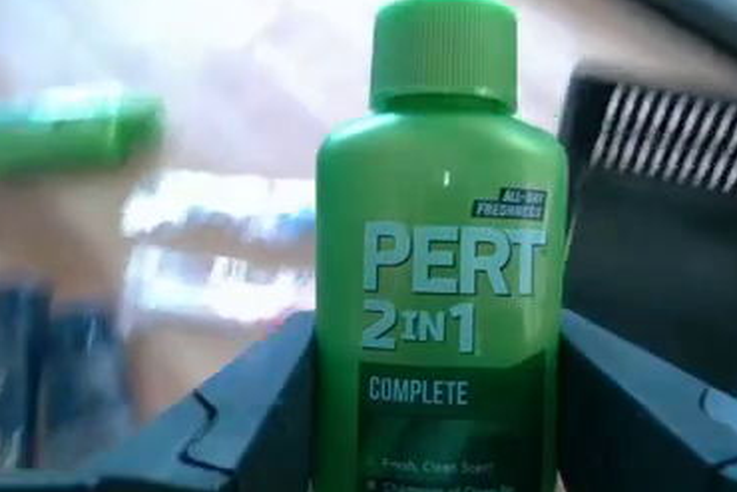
> Seen from the camera, does reaching the green bottle at 439,170 from its right put the hand between the dark blue shave butter tube at 86,387 and the green bottle at 439,170?
No.
> Drawing a vertical divider line midway between the dark blue shave butter tube at 86,387 and the green bottle at 439,170, which side of it is the green bottle at 439,170 on, right or left?
Right.
> Pushing a blind up over this picture from the bottom, which disappears first: the green bottle at 439,170 or the dark blue shave butter tube at 86,387?
The dark blue shave butter tube.
> Would you need to subtract from the black tray at 710,271's x-coordinate to reach the centre's x?
Yes.
